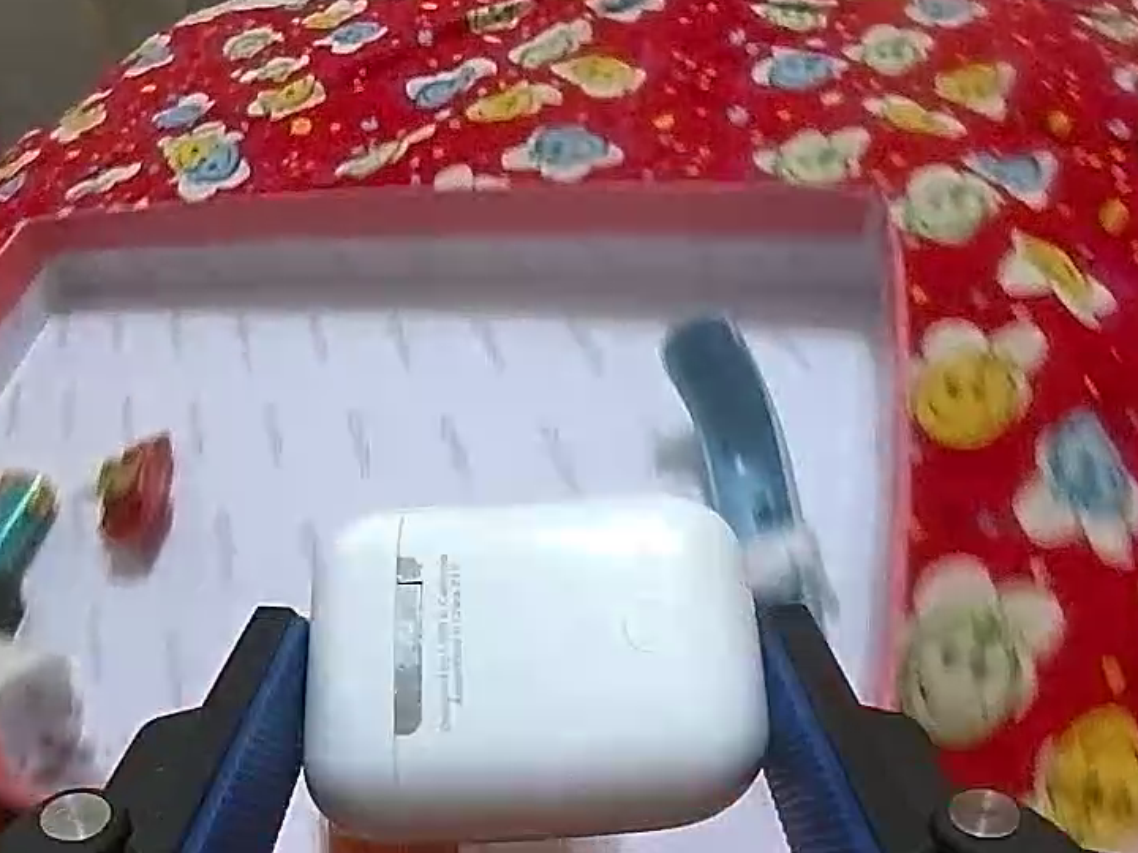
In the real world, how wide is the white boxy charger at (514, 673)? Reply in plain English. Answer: The breadth of the white boxy charger at (514, 673) is about 5 cm.
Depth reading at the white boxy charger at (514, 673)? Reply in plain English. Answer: The white boxy charger at (514, 673) has a depth from the camera of 11 cm.
